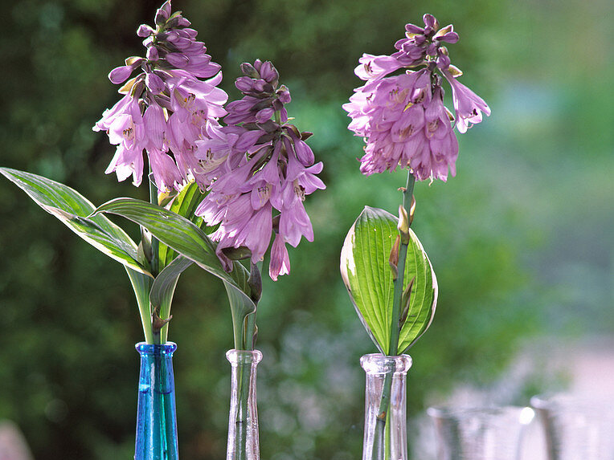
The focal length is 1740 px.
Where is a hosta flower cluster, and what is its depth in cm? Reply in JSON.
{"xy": [258, 171], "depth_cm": 100.5}
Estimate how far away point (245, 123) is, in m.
1.005
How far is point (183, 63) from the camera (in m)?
1.034
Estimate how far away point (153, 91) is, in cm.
103.0
